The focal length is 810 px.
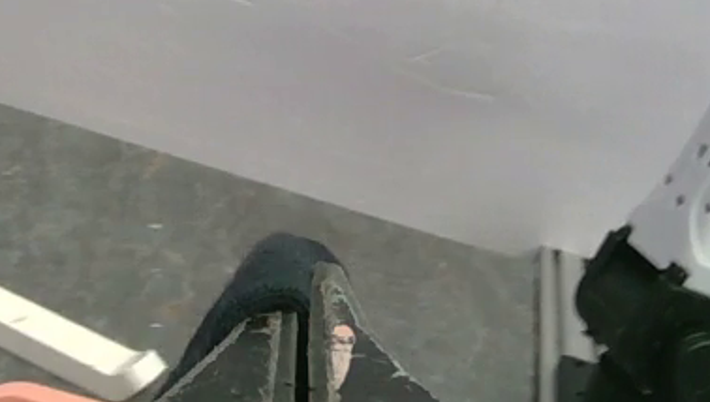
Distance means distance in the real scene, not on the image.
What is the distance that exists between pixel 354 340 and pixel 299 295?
2.2 cm

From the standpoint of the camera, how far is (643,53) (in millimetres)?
743

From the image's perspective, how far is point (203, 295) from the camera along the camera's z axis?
2.003 feet

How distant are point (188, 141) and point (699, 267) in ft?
1.83

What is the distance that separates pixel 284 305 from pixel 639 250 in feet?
1.30

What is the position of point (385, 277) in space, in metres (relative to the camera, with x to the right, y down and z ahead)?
(0.025, 0.065, 0.701)

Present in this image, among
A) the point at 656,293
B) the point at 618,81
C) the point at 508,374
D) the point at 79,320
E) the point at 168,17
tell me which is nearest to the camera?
the point at 656,293

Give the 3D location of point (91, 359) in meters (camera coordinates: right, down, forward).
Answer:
(-0.160, 0.096, 0.483)

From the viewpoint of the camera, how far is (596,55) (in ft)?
2.46

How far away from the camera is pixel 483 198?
81.9 centimetres

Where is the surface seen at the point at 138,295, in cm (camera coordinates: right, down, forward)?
(-16.0, 6.9, 59.0)

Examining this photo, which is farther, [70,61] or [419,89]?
[70,61]

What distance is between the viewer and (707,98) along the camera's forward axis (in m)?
0.74

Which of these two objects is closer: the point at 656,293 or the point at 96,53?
the point at 656,293

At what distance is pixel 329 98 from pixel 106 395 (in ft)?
1.36

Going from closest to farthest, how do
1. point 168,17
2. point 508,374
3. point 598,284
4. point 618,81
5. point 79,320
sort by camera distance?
point 598,284 < point 79,320 < point 508,374 < point 618,81 < point 168,17

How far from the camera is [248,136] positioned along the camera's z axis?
0.84 meters

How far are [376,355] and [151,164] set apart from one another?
2.398 ft

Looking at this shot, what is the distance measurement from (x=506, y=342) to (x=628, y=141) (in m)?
0.25

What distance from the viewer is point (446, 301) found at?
2.262ft

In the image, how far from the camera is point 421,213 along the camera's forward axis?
0.84 m

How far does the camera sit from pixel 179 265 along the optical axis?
639mm

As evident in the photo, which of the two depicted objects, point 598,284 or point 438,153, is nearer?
point 598,284
